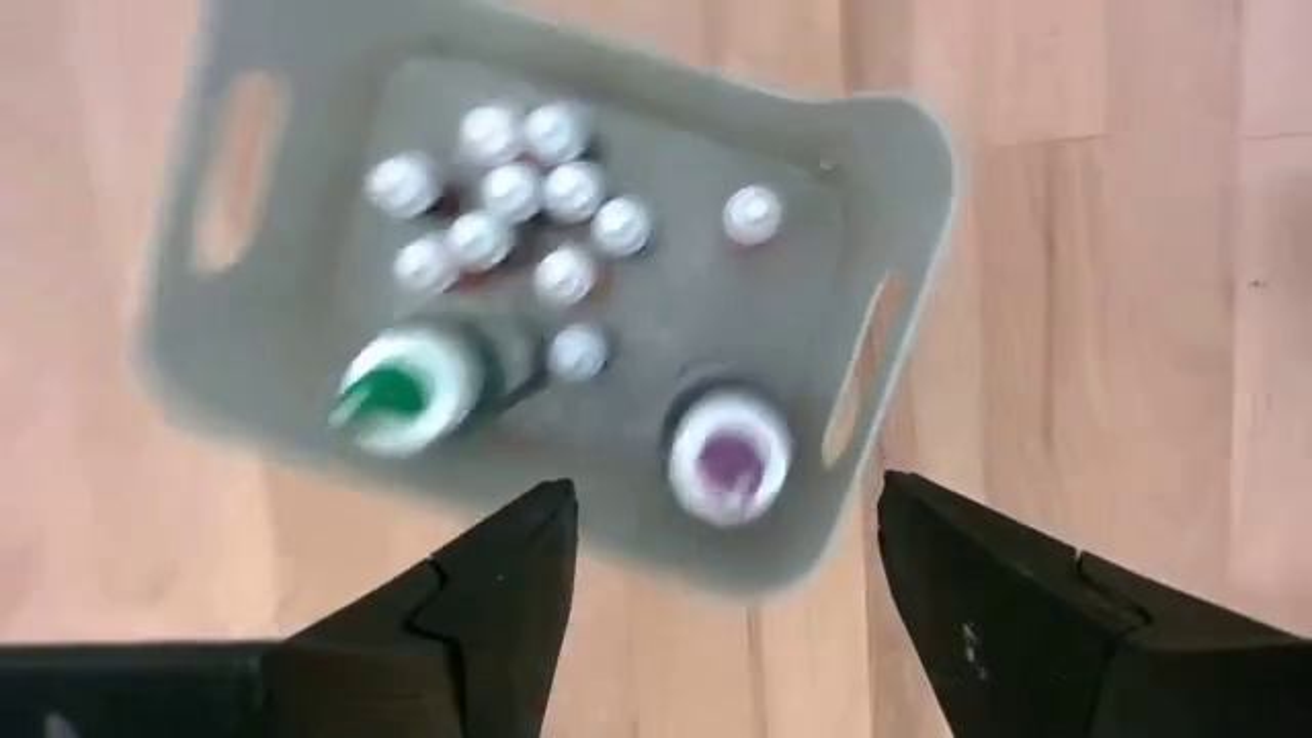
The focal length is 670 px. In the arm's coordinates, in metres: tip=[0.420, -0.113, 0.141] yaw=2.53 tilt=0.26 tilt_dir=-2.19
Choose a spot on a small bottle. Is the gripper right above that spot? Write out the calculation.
Small bottle: at (730, 439)
Where the gripper would land: (705, 438)
Error right in the image ≈ 0.006 m
Error up in the image ≈ 0.000 m
Image right, in the arm's axes = (cos(yaw), sin(yaw)) = (cos(2.53), sin(2.53)) = (-0.819, 0.574)
Image up, in the arm's axes = (-sin(yaw), cos(yaw)) = (-0.574, -0.819)
Move = error right * image right + error up * image up = 0.006 * (-0.819, 0.574) + 0.000 * (-0.574, -0.819) = (-0.005, 0.003) m
New position = tip + move = (0.420, -0.113) + (-0.005, 0.003) = (0.415, -0.110) m
Length of the move = sqrt((-0.005)^2 + 0.003^2) = 0.006 m
Lined up (within 0.02 m)? 0.006 < 0.02, so yes
